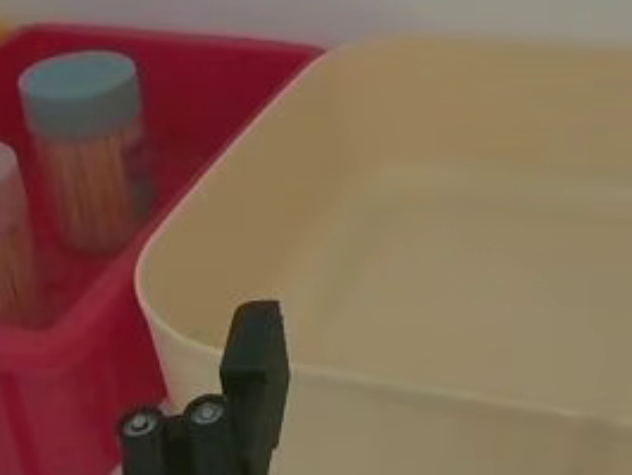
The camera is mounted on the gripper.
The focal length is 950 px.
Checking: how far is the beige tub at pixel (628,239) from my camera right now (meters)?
Approx. 0.431 m.
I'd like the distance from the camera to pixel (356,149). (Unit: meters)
Approx. 0.473 m.
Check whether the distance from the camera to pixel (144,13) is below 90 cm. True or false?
True.
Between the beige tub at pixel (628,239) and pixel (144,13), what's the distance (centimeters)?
Approx. 28.3 cm.
